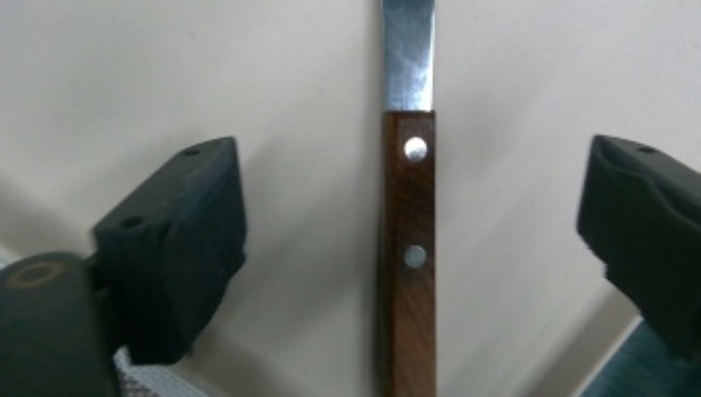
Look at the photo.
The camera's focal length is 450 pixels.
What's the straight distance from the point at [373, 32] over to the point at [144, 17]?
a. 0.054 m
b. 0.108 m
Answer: a.
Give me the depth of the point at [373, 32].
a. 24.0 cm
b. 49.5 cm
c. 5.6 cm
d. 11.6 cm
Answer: d.
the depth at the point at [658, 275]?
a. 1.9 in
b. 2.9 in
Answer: b.
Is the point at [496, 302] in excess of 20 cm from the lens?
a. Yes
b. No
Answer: b.
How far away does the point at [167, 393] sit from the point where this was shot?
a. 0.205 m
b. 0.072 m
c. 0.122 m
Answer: c.
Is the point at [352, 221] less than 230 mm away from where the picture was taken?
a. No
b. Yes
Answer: b.
